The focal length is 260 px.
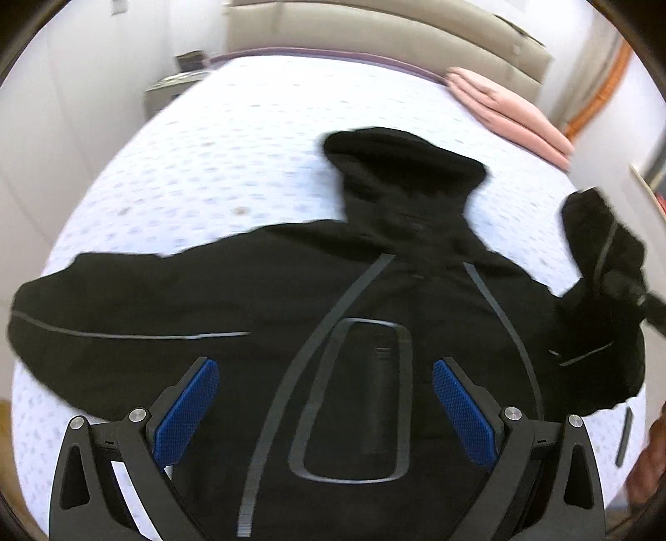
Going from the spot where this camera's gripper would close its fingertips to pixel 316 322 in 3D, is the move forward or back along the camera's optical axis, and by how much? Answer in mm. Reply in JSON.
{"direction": "forward", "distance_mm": 129}

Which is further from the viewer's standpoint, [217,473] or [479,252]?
[479,252]

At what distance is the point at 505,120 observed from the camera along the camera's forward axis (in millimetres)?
697

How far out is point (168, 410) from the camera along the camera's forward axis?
0.066m

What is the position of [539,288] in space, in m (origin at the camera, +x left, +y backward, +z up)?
(-0.355, -0.328, -0.006)

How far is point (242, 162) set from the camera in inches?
15.85

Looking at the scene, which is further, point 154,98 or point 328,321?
point 154,98

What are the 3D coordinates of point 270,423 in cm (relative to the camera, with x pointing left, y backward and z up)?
(5.3, -20.4, -12.6)

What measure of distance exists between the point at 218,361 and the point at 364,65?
133.9cm

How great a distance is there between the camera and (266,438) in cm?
19.7

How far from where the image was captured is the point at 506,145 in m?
0.706

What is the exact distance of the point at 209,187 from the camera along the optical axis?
1.191 feet

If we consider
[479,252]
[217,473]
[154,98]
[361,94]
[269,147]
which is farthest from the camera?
[154,98]

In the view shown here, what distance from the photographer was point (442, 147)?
1.791 ft

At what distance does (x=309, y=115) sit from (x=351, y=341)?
54.1cm

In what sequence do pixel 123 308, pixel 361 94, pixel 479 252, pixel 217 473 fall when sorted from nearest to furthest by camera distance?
pixel 217 473 < pixel 123 308 < pixel 479 252 < pixel 361 94

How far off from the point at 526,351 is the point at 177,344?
0.426 meters

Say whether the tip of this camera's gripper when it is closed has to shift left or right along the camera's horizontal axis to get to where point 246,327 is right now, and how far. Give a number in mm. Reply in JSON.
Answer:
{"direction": "left", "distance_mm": 83}

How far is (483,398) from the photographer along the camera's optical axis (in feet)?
0.243

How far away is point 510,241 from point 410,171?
0.244m

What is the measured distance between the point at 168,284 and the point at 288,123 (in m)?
0.447

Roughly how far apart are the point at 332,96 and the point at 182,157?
47.9cm

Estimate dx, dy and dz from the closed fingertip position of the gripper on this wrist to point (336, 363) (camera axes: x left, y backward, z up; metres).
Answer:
(-0.007, -0.113, -0.042)

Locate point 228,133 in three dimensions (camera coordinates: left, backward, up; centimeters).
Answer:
(21.7, -45.2, 32.3)

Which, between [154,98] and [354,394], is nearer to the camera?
[354,394]

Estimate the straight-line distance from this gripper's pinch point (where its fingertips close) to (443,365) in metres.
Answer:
0.058

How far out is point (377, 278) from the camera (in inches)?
11.60
